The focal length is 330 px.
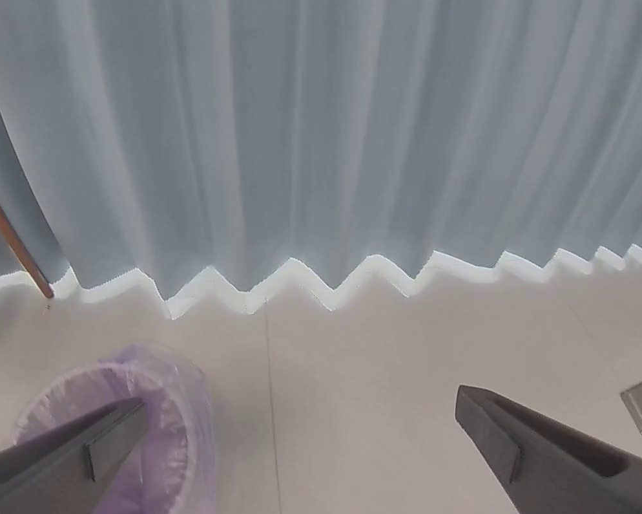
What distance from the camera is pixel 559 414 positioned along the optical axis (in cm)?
57.0

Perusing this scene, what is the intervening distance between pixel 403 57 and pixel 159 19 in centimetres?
39.9

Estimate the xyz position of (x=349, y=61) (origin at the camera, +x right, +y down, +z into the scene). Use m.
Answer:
(0.043, -0.285, 0.441)

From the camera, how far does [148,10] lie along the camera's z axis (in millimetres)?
383

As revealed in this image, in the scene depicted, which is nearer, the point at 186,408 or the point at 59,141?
the point at 186,408

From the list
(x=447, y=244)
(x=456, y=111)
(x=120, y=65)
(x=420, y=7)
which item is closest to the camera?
(x=120, y=65)

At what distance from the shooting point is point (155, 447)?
1.015 feet

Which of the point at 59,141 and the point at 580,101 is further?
the point at 580,101

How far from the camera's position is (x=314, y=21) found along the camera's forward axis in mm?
440

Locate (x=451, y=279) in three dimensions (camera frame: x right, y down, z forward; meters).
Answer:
(0.341, 0.060, 0.841)

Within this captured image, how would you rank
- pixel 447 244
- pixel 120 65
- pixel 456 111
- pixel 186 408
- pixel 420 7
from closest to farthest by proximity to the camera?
pixel 186 408, pixel 120 65, pixel 420 7, pixel 456 111, pixel 447 244

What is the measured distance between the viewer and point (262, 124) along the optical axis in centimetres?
51.6

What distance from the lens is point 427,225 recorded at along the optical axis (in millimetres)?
698

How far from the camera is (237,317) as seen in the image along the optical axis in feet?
2.353

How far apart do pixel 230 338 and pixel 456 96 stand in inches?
25.06

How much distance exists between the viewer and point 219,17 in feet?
1.167

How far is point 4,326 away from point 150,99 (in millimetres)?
673

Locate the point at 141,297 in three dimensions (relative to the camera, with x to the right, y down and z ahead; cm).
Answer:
(-42.5, 10.0, 72.9)

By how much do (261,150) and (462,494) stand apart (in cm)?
67.6

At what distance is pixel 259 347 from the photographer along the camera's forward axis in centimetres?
66.7

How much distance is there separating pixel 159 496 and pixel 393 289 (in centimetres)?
65.5

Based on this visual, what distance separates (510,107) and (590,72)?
0.666 ft

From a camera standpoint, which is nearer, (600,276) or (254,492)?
(254,492)
